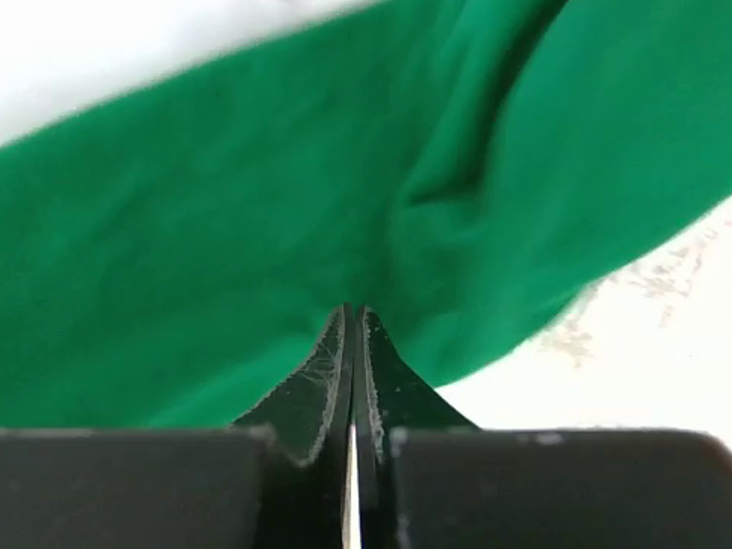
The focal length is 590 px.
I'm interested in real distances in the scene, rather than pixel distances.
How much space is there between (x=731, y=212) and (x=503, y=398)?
100 mm

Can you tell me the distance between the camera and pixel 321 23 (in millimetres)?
181

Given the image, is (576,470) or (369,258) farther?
(369,258)

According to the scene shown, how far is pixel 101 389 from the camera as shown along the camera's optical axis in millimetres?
214

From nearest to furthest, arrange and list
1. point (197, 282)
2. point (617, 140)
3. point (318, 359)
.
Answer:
point (318, 359)
point (617, 140)
point (197, 282)

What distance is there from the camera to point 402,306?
202mm

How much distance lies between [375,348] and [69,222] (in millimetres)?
134

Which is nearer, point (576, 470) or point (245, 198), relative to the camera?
point (576, 470)

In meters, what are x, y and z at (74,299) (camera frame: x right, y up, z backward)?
(-0.102, -0.009, -0.204)

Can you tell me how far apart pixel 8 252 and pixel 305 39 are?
0.412ft

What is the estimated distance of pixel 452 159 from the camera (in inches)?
7.43

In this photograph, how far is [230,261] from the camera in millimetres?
200

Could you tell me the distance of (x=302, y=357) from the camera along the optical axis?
210 millimetres

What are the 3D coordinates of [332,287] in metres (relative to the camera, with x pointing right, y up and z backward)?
(-0.012, -0.004, -0.204)

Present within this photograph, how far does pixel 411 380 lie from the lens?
0.099 m

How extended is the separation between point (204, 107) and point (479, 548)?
0.592 feet

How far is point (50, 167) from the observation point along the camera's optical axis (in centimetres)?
19.3

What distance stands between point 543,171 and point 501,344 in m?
0.062

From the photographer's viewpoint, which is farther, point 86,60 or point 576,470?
point 86,60

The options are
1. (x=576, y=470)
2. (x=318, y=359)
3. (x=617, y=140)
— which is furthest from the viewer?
(x=617, y=140)

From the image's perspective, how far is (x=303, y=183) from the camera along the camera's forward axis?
0.634 ft

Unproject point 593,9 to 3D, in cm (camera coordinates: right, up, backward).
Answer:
(6.8, 7.9, -17.1)

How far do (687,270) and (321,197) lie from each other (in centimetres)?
12.7
